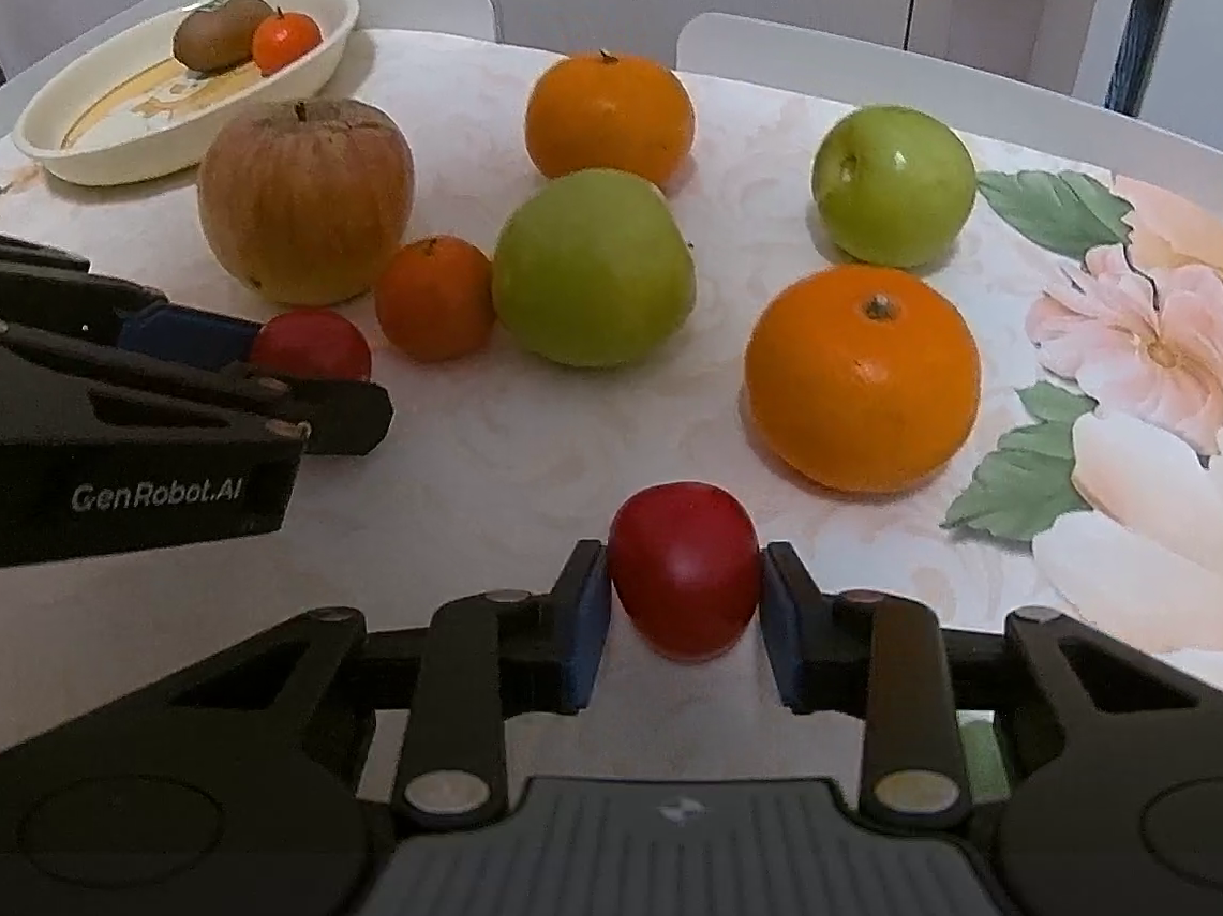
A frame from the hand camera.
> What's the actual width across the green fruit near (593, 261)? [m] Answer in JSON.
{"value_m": 0.053}
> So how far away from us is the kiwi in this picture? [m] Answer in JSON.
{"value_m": 0.345}
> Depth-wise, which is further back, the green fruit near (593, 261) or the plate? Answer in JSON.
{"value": "plate"}
